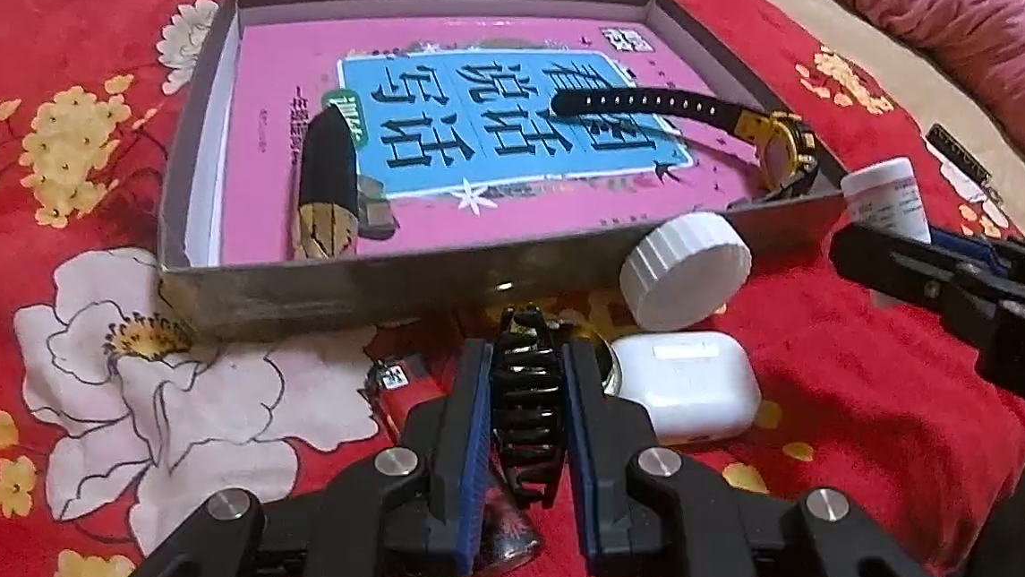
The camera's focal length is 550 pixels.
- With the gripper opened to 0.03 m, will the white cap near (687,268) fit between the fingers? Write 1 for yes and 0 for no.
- 0
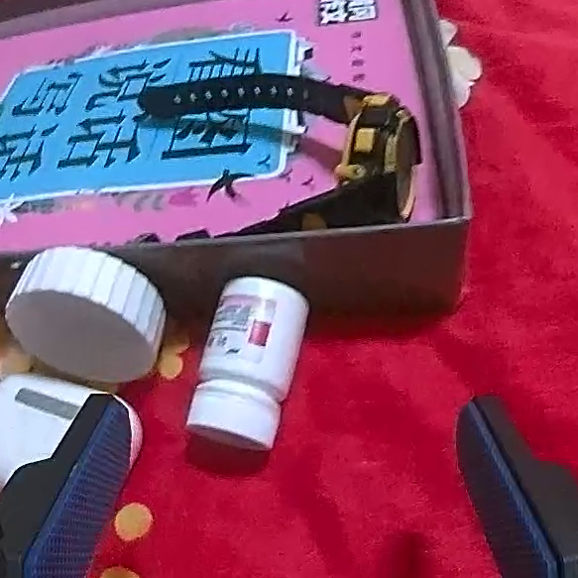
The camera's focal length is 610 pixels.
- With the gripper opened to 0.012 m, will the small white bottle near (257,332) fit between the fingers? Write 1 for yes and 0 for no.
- 0
